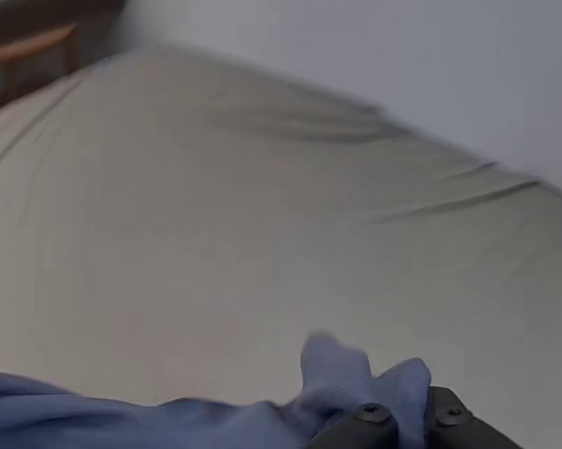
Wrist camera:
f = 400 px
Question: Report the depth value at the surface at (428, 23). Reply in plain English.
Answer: The camera sees the surface at (428, 23) at a depth of 36.9 in.

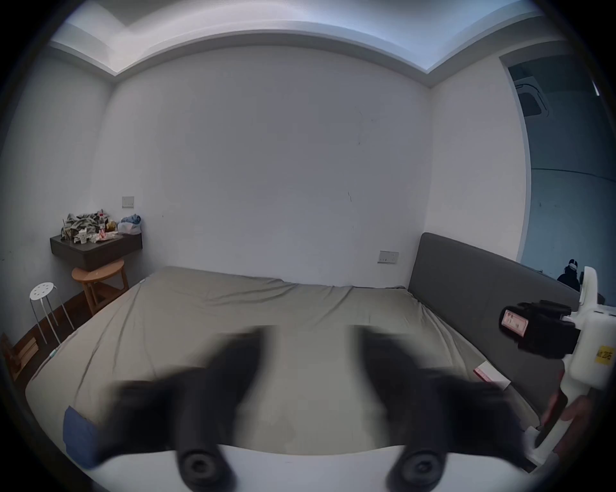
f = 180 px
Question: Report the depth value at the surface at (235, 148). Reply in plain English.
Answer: The camera sees the surface at (235, 148) at a depth of 39.0 in.

